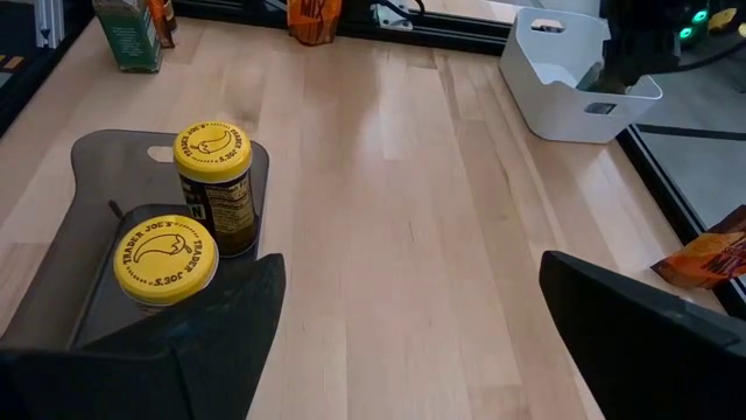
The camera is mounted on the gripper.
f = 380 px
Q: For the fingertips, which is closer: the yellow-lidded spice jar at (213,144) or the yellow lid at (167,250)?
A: The yellow lid
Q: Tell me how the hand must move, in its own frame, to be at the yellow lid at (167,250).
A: 11.7 cm to the left; 3.4 cm down; 7.9 cm forward
